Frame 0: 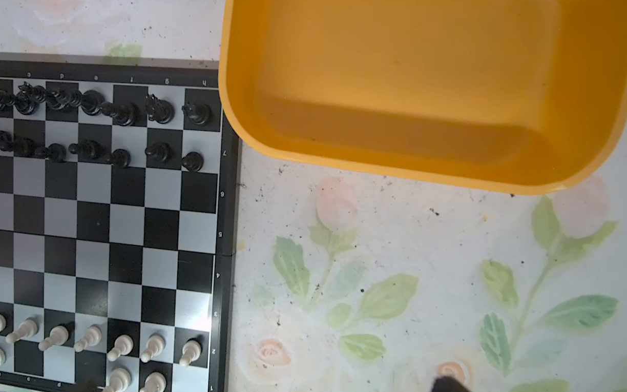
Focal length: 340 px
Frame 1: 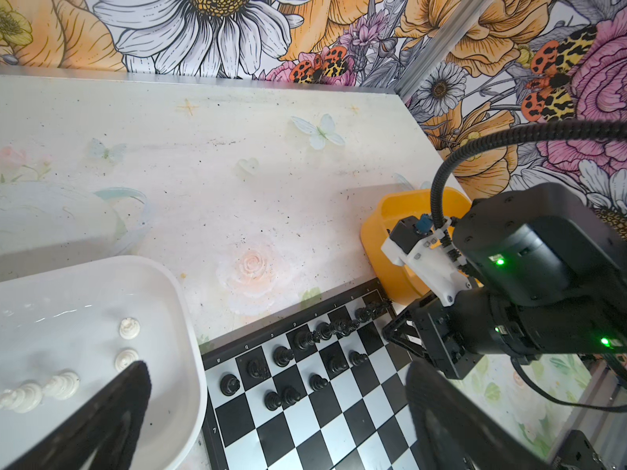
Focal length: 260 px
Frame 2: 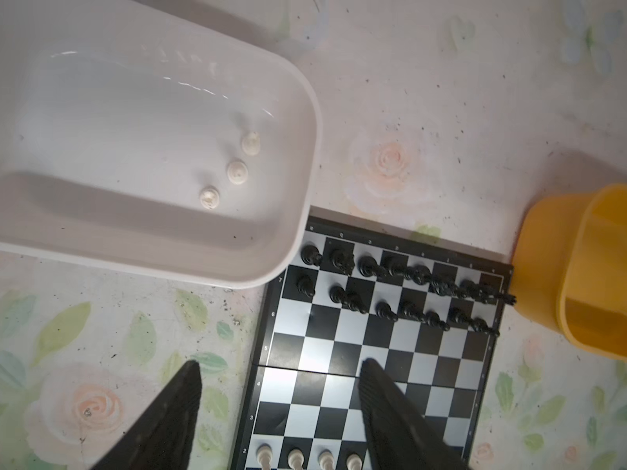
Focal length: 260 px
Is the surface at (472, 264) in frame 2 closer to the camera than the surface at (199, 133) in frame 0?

no

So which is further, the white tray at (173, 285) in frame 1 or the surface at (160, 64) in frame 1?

surface at (160, 64) in frame 1

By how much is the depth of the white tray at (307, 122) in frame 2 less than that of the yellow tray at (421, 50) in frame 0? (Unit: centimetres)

7.1

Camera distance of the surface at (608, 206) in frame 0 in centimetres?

29.7

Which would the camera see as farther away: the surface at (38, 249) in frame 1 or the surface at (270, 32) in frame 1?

surface at (270, 32) in frame 1

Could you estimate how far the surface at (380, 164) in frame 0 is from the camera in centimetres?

22.9

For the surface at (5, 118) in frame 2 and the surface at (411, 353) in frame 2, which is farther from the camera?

surface at (411, 353) in frame 2

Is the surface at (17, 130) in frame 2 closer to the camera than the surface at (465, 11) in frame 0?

yes

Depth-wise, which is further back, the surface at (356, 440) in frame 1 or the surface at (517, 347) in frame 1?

surface at (356, 440) in frame 1

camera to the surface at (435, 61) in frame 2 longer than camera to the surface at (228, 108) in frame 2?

yes

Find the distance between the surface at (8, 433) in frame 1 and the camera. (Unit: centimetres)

18.5

